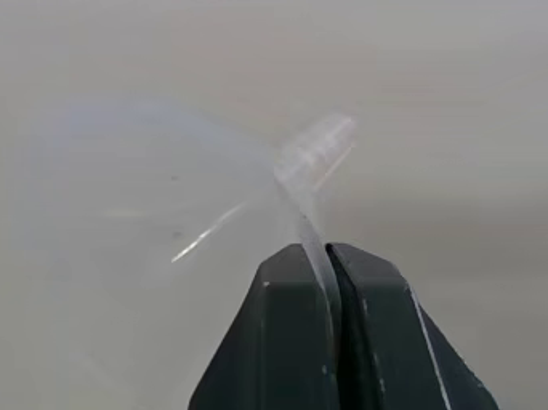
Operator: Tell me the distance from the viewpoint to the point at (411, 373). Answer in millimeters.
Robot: 64 mm
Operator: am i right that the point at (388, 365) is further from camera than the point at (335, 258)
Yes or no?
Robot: no
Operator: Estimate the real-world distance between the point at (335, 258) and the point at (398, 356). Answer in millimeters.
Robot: 21 mm
